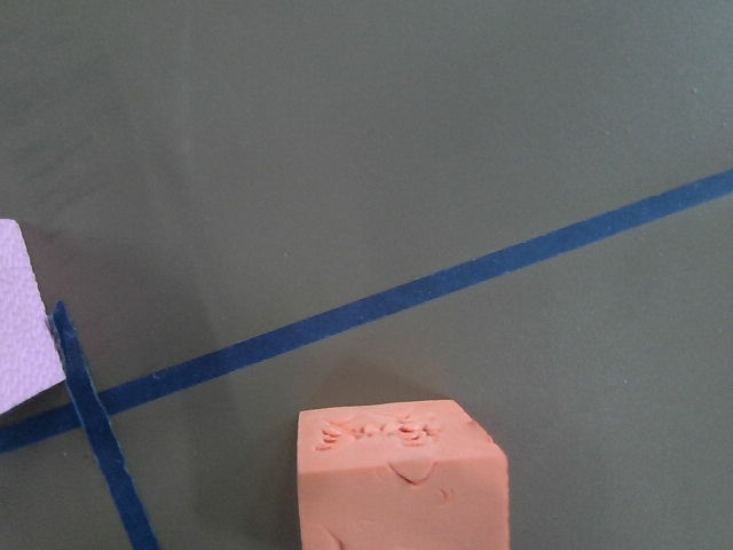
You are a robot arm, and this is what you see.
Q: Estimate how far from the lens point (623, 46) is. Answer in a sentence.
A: Relative to the camera, point (623, 46) sits at a depth of 21.4 cm.
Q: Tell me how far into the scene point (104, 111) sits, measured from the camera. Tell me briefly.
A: Point (104, 111) sits 19.1 cm from the camera.
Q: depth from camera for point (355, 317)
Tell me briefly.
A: Point (355, 317) is at a depth of 20.6 cm.
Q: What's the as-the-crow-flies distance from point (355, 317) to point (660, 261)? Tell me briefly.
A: Point (355, 317) and point (660, 261) sit about 12.9 cm from each other.
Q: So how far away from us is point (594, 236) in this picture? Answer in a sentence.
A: In this image, the depth of point (594, 236) is roughly 21.6 cm.
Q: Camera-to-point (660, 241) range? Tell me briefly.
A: Point (660, 241) has a depth from the camera of 22.0 cm.
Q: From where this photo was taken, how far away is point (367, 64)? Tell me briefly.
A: The image puts point (367, 64) at a depth of 20.2 cm.
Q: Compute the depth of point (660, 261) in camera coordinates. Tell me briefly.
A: Point (660, 261) appears at a camera distance of 22.0 cm.
